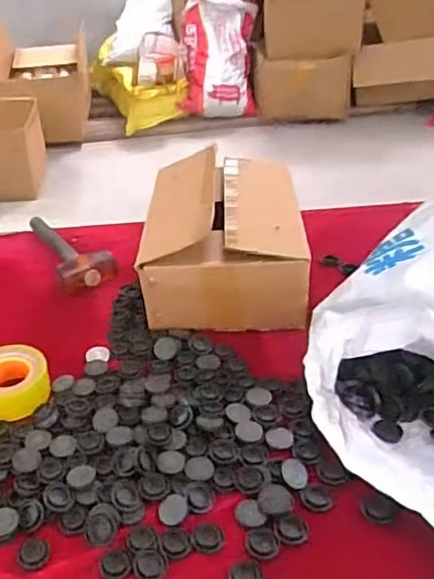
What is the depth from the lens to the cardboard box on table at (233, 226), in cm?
101.3
